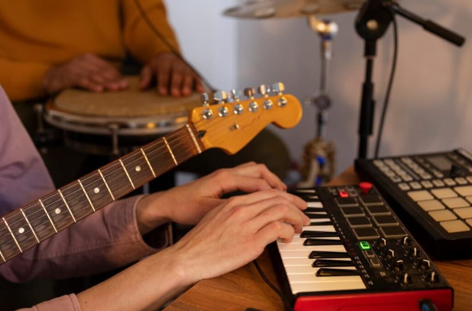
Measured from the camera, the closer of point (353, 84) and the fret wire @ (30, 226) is the fret wire @ (30, 226).
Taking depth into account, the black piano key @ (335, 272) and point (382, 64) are 2.7 feet apart.
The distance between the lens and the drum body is 4.5 feet.
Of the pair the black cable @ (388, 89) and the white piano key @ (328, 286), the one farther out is the black cable.
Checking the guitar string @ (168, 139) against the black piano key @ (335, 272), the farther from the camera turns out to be the guitar string.
